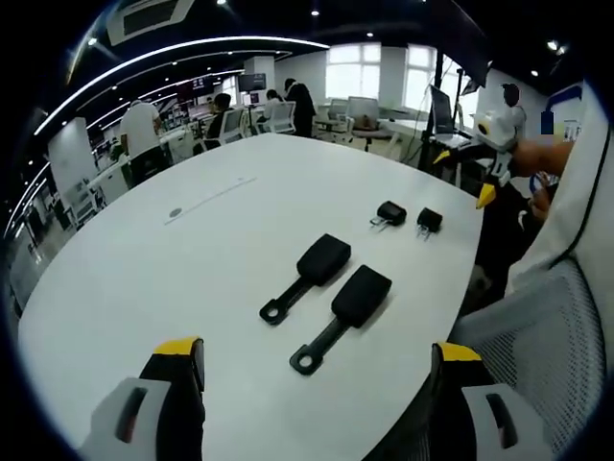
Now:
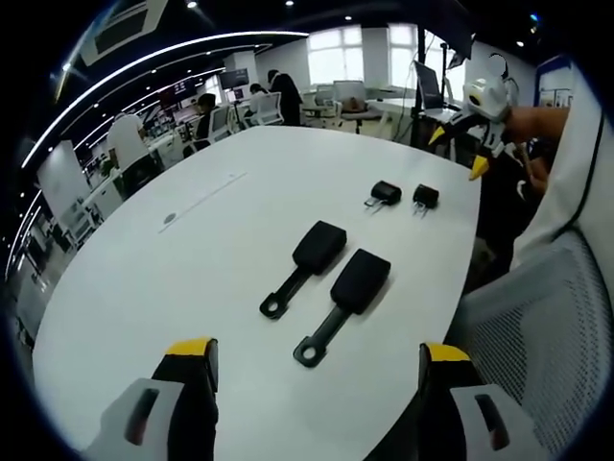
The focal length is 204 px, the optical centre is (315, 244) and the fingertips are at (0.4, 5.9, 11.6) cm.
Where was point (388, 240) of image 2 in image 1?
[390, 259]
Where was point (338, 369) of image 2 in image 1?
[333, 379]
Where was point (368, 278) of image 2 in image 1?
[369, 293]
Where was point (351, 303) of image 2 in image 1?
[351, 317]
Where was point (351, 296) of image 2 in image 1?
[351, 309]
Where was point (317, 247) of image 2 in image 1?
[321, 259]
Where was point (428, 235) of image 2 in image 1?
[429, 257]
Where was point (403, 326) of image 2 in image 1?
[399, 342]
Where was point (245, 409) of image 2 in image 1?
[235, 410]
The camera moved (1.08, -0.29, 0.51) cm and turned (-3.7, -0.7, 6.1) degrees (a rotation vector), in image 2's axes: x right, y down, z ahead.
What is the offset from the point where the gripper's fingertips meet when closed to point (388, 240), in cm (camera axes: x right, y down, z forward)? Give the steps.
Same point in image 1: (390, 259)
Lens distortion: small
Without the rotation = (390, 259) rotated by (3.7, 0.7, -6.1) degrees = (393, 238)
Disparity in x = 393 − 388 = 5 px, too small to triangulate
Estimated depth ≈ 29.4 cm
Right of the camera ≈ 10.9 cm
Down from the camera ≈ -0.6 cm
Offset = (right, down, depth) − fingertips = (10.9, -0.6, 29.4) − (0.4, 5.9, 11.6) = (10.5, -6.5, 17.8) cm
Would closing now pinch that exact spot? no
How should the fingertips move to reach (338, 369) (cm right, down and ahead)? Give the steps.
Same point in image 1: (333, 379)
Lens distortion: too large to triangulate
Estimated depth ≈ 17.8 cm
Right of the camera ≈ 2.3 cm
Down from the camera ≈ 12.6 cm
Offset = (right, down, depth) − fingertips = (2.3, 12.6, 17.8) − (0.4, 5.9, 11.6) = (1.9, 6.7, 6.2) cm
Would closing now pinch that exact spot? no
